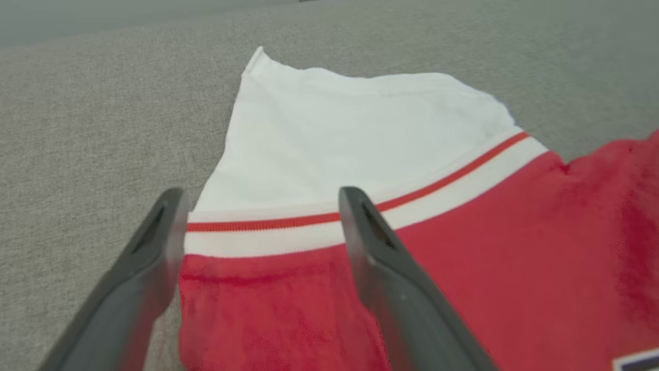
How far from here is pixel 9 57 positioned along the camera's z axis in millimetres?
229

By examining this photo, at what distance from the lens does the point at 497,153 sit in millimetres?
184

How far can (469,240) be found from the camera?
0.16 meters

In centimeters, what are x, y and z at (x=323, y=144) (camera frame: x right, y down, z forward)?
(-0.3, -2.0, 18.7)

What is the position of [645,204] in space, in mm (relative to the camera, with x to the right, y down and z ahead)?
(128, 8, 170)

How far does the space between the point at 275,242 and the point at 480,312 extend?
0.253 ft

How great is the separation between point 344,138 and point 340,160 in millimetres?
16

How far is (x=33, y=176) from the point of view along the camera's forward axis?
15.8 cm

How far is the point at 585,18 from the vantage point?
1.128 ft

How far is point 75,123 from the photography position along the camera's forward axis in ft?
0.60

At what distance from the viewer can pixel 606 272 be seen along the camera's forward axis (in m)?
0.16

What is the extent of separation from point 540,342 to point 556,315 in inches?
0.52

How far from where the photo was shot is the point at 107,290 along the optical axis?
68 millimetres

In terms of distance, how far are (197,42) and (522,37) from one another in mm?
240

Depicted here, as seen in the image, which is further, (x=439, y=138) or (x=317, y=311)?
(x=439, y=138)

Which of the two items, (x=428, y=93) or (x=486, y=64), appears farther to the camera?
(x=486, y=64)

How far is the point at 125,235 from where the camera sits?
0.15 metres

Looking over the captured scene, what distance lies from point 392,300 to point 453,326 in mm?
12

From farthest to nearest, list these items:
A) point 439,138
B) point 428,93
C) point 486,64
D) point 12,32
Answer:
1. point 12,32
2. point 486,64
3. point 428,93
4. point 439,138

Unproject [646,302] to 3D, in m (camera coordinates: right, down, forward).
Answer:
(0.112, 0.041, 0.148)

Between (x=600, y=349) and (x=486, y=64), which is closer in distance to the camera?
(x=600, y=349)

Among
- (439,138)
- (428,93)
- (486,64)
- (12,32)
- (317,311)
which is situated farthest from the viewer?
(12,32)

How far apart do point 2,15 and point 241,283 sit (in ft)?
1.76
